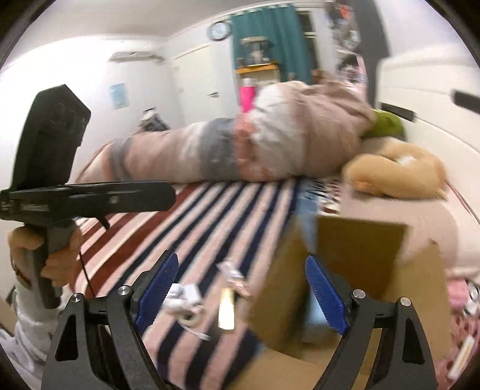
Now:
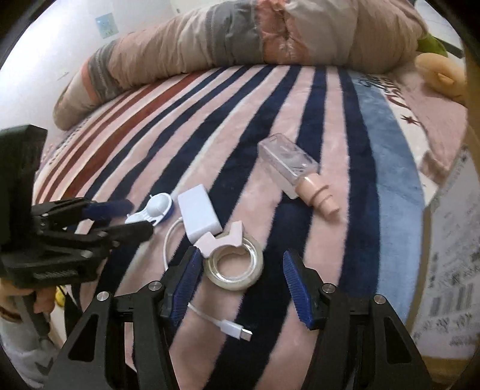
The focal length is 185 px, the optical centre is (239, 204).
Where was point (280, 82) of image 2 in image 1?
[247, 207]
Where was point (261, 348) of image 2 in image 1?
[213, 345]
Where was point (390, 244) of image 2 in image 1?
hidden
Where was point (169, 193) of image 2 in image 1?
[178, 283]
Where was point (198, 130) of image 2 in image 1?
[192, 248]
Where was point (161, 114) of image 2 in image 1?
[169, 227]
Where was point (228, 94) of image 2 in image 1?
[211, 218]
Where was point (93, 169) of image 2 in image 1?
[125, 256]
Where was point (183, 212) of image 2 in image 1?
[185, 293]
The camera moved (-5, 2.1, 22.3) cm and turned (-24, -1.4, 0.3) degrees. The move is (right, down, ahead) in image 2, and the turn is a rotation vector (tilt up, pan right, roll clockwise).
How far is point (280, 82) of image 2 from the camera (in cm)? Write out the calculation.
In image 1: (247, 207)
Lens distortion: too large to triangulate
Depth by eye ≈ 31.4 cm
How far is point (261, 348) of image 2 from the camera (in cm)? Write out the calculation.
In image 1: (213, 345)
Lens distortion: too large to triangulate
Depth by eye ≈ 9.4 cm
